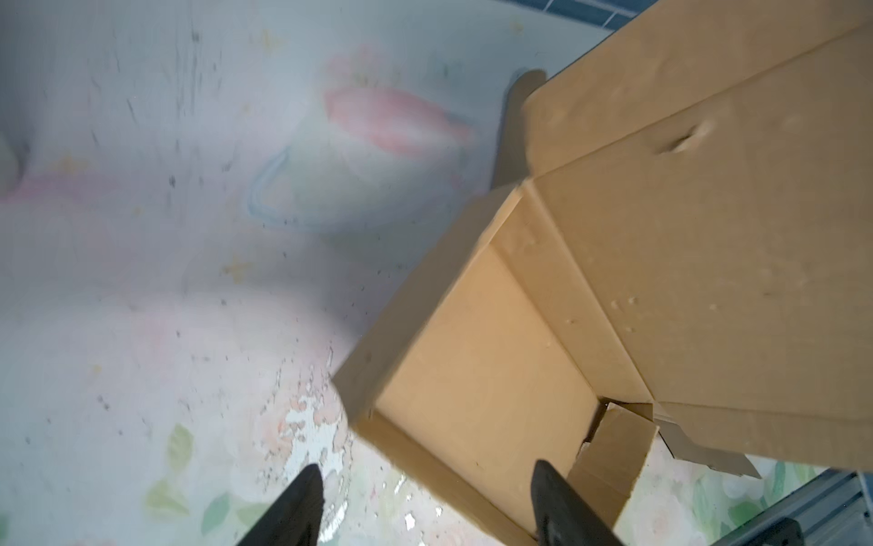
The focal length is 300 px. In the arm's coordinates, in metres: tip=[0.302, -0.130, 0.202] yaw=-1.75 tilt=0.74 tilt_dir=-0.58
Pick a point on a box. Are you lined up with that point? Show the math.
Box: pixel (653, 283)
Going straight down, the gripper lands at: (346, 405)
Offset right in the picture ≈ 0.173 m
Offset up in the picture ≈ 0.079 m
Picture right, in the arm's axes = (cos(yaw), sin(yaw)) = (cos(-1.75), sin(-1.75)) = (-0.178, -0.984)
Picture up, in the arm's axes = (-sin(yaw), cos(yaw)) = (0.984, -0.178)
Move = offset right × picture right + offset up × picture up = 0.173 × (-0.178, -0.984) + 0.079 × (0.984, -0.178) = (0.047, -0.184) m
New position = tip + move = (0.302, -0.130) + (0.047, -0.184) = (0.349, -0.314) m
Distance to move = √(0.047² + (-0.184)²) = 0.190 m
Lined up (within 0.02 m)? 0.190 ≥ 0.02, so no
